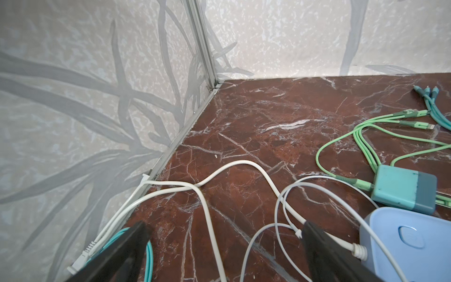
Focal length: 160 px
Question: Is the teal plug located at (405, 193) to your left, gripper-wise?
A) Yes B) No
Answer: B)

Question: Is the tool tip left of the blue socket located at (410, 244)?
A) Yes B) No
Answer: A)

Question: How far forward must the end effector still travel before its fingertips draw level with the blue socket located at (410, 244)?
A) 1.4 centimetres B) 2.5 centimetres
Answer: B)

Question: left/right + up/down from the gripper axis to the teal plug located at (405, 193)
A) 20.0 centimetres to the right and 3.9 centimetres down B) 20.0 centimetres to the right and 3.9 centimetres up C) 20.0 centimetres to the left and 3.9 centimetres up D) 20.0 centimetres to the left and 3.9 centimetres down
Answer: A)

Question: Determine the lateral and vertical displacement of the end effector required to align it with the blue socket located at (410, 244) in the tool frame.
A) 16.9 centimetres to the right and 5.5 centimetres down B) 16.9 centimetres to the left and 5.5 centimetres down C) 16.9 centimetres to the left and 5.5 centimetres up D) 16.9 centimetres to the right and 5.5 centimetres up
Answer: A)

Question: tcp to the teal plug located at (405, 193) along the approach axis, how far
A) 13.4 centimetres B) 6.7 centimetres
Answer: B)

